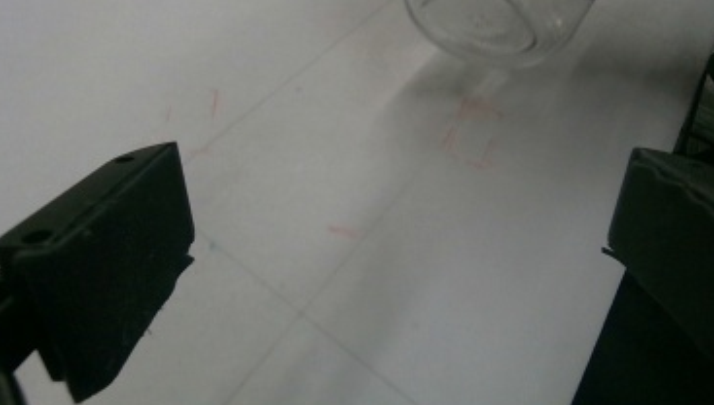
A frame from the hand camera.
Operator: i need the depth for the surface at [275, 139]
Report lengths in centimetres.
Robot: Roughly 21.9 centimetres.
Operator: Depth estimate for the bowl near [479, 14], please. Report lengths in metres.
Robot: Approximately 0.285 metres.
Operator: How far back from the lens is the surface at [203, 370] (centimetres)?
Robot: It's roughly 16.1 centimetres from the lens.
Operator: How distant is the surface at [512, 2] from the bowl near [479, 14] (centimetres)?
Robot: The distance is about 3.2 centimetres.
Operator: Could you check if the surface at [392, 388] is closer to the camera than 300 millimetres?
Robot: yes
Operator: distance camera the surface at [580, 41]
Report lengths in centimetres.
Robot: The surface at [580, 41] sits about 28.0 centimetres away.
